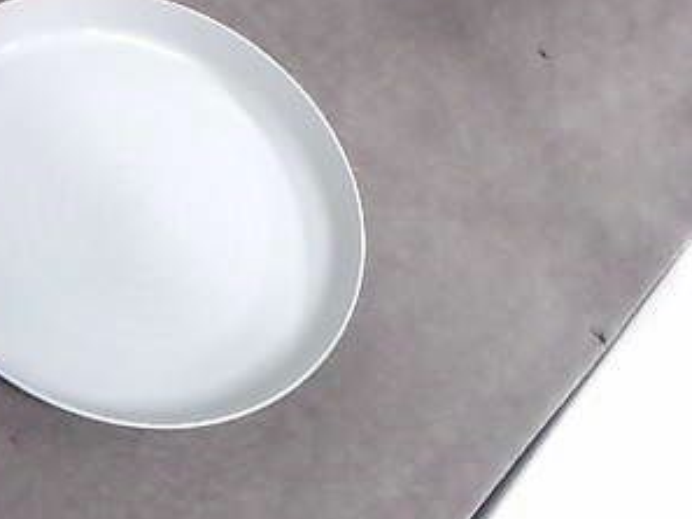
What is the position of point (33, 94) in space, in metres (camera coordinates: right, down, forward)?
(-0.123, -0.065, 0.424)

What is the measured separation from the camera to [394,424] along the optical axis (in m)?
0.44

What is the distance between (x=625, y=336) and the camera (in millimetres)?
523

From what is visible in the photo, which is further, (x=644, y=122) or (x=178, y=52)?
(x=644, y=122)

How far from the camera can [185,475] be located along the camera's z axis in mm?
393

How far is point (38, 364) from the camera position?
38.1 centimetres

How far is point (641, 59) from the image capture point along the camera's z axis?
61.7 centimetres

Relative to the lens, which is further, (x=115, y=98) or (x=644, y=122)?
(x=644, y=122)

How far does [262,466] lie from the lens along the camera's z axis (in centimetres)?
40.8

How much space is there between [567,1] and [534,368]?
0.761 feet

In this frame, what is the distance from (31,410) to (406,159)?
216 mm

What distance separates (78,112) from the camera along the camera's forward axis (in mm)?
430

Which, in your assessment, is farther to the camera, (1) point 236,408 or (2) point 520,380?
(2) point 520,380

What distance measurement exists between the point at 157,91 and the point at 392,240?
0.12 metres

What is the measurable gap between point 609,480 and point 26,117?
298 millimetres

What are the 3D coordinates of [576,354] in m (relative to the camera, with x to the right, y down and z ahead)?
(0.111, 0.046, 0.504)

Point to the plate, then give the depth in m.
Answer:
(124, 205), 0.423 m

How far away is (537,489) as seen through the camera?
46.2 cm
